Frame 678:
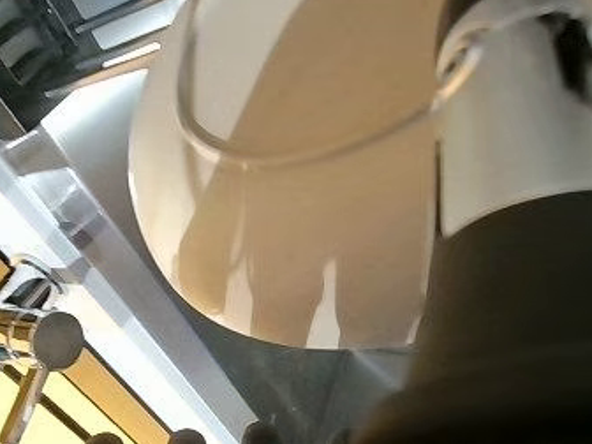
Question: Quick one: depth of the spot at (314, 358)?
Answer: Approx. 51.0 cm

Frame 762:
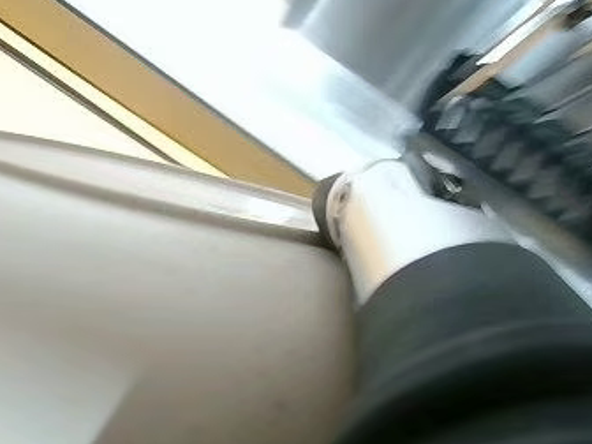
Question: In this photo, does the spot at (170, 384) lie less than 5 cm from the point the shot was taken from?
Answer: No

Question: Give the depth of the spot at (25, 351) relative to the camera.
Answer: Approx. 7.0 cm

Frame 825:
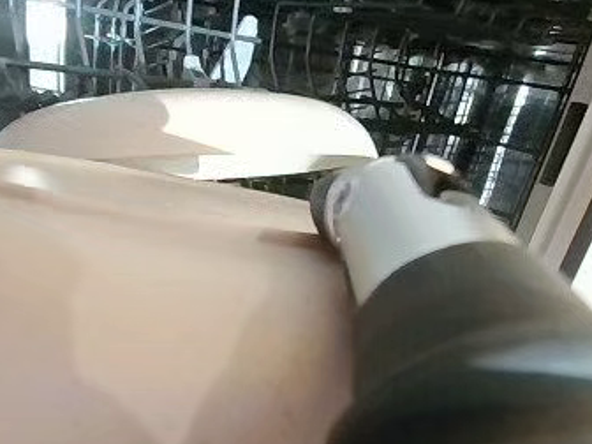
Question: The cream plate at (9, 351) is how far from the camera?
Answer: Approx. 7.1 cm

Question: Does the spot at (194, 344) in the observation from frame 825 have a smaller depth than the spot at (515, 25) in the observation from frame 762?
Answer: Yes

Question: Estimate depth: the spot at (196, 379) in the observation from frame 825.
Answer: Approx. 7.6 cm

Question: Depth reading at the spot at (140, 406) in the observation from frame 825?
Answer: Approx. 7.3 cm

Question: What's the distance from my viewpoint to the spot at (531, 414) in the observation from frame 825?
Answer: Approx. 5.1 cm

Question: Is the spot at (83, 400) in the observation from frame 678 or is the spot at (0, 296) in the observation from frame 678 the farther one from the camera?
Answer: The spot at (83, 400) in the observation from frame 678

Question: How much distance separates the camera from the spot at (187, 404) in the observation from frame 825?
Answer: Approx. 7.5 cm

